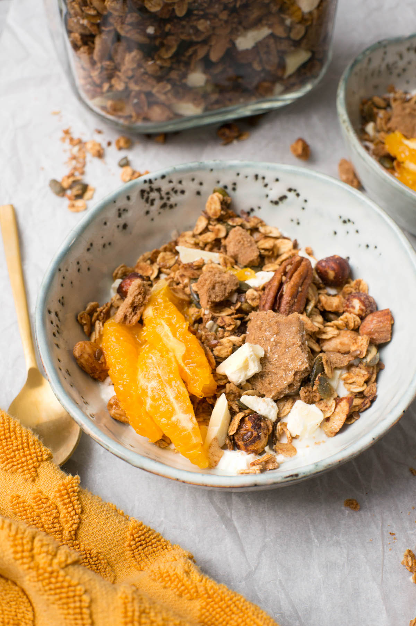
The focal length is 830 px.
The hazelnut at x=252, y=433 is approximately 0.6 inches in width.
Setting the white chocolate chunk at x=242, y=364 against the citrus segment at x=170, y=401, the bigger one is the citrus segment.
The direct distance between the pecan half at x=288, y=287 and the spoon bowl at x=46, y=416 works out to 4.3 inches.
